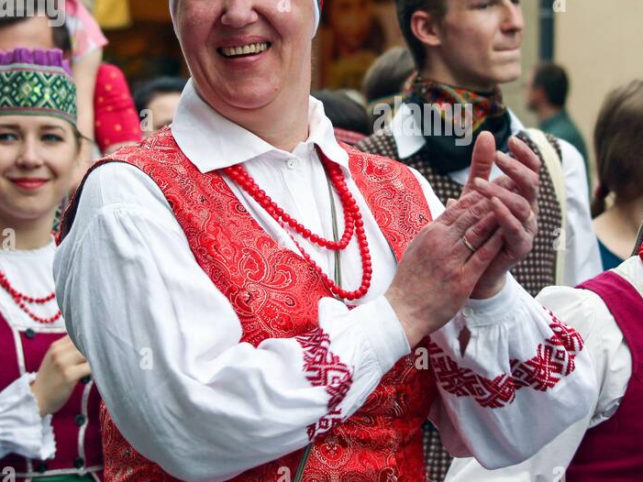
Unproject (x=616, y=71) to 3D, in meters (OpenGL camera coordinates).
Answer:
(2.48, 1.42, -14.62)

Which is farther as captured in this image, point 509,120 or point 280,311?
point 509,120

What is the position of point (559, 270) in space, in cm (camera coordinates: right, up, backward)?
(61, -8, -449)

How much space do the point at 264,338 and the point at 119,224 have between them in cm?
28

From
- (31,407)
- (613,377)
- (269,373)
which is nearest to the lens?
(269,373)

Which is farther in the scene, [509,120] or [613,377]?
[509,120]

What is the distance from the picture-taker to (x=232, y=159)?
2.86 meters

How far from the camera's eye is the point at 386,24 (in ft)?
48.9

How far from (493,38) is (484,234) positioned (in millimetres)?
1928

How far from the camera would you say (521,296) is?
2.87m

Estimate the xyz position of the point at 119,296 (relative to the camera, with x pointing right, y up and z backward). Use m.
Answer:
(-0.30, -0.08, -2.66)

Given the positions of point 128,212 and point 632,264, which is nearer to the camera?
point 128,212

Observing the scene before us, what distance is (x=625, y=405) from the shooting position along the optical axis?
3288mm

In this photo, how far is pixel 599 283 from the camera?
3462mm

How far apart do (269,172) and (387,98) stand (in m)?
2.88

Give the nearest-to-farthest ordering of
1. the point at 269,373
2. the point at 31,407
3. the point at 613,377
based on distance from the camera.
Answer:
the point at 269,373 → the point at 613,377 → the point at 31,407

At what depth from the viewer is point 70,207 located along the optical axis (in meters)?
2.88

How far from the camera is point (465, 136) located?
4.51 meters

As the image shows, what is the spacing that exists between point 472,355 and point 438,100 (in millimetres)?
1856

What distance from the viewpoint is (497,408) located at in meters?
2.88

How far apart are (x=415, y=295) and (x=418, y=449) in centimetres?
36

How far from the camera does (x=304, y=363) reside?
2622 mm

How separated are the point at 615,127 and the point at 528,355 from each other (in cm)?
213
